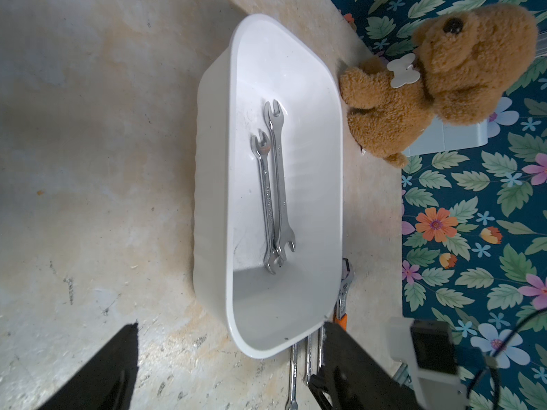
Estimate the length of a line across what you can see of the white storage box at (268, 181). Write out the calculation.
Actual size ≈ 23.8 cm
Edge pixels: (266, 357), (271, 18)
Size in pixels = √((271 - 266)² + (357 - 18)²) = 339 px
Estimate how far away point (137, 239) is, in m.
0.17
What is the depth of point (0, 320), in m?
0.13
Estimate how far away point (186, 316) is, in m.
0.20
